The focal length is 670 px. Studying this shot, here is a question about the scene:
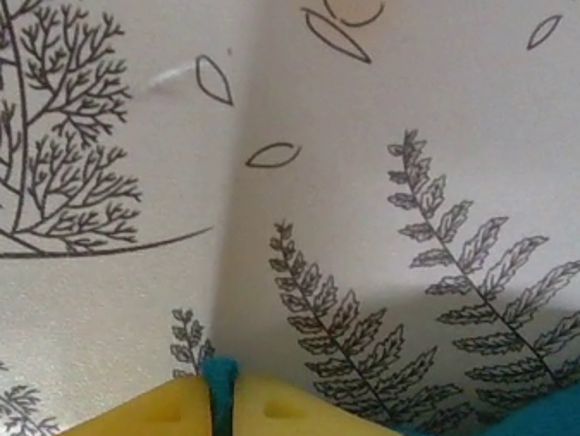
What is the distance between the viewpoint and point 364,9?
0.080 meters

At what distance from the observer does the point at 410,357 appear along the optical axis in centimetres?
10.1

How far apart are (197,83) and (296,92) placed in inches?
0.49

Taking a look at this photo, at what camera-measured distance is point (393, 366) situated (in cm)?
10.1

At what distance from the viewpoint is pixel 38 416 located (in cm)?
9.3

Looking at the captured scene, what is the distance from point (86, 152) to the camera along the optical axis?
0.080 metres

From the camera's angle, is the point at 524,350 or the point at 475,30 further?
the point at 524,350

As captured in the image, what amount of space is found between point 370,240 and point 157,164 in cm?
3.0

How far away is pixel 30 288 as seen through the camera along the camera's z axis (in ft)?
0.281

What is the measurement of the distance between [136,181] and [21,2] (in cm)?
2.5

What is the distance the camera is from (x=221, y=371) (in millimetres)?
92

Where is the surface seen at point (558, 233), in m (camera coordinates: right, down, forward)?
(0.037, 0.002, 0.097)

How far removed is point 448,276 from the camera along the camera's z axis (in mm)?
96

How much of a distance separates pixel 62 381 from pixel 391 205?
51mm

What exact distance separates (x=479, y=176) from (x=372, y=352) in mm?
29

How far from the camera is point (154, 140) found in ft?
0.267

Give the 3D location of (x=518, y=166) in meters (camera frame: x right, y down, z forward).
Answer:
(0.030, -0.007, 0.092)

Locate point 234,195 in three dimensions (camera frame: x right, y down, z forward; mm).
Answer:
(-7, -3, 86)
